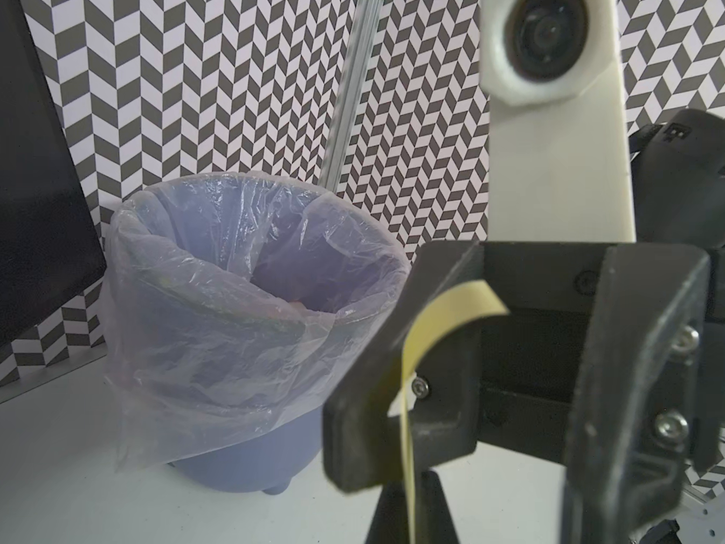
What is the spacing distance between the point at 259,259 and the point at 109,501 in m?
0.270

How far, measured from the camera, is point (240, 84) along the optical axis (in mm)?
512

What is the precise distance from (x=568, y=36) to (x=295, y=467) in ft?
1.416

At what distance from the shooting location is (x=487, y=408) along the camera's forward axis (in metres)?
0.127

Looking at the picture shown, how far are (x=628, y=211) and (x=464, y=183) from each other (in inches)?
24.54

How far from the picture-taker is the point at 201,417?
29.1 centimetres

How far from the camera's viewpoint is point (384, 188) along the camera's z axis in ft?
2.574

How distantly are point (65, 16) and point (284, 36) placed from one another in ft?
0.917

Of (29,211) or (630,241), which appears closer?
(630,241)

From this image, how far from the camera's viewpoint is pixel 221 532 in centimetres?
37.8

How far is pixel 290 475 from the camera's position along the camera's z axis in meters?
0.419

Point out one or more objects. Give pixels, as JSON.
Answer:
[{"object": "sticky note", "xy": [460, 300]}]

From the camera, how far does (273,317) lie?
0.259 meters

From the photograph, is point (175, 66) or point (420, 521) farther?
point (175, 66)

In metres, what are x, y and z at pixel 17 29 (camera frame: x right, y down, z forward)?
(-0.200, -0.133, 0.222)

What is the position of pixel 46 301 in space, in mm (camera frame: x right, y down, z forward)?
(-229, 20, 277)

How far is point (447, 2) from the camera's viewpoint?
0.614 meters

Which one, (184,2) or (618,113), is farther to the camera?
(184,2)
